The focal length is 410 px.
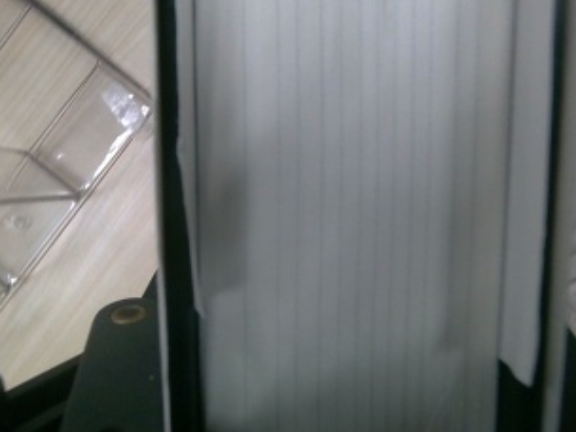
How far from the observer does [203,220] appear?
2.29 inches

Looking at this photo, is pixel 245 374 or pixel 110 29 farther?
pixel 110 29

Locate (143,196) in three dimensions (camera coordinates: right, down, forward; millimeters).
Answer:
(-97, -13, 268)

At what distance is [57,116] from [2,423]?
0.245m

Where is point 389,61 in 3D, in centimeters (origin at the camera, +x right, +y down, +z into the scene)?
(1.4, -2.1, 5.7)

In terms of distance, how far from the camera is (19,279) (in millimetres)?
262

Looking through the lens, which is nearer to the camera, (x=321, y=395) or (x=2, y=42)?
(x=321, y=395)

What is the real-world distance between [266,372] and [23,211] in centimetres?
26.3

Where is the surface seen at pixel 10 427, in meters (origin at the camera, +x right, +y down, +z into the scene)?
(-0.043, 0.033, 0.061)

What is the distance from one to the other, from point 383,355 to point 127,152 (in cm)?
24.3

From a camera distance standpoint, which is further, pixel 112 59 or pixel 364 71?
pixel 112 59

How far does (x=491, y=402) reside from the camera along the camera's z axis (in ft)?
0.210

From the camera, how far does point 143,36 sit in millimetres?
258

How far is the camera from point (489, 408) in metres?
0.064

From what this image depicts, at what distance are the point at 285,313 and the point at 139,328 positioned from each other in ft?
0.102

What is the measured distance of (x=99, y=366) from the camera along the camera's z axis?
0.210 feet

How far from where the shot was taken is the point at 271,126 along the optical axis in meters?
0.057

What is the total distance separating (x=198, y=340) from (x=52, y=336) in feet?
0.857

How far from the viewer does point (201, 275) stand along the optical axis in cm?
5.9

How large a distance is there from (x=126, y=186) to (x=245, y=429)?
23.4cm

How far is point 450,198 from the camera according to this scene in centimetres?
6.0
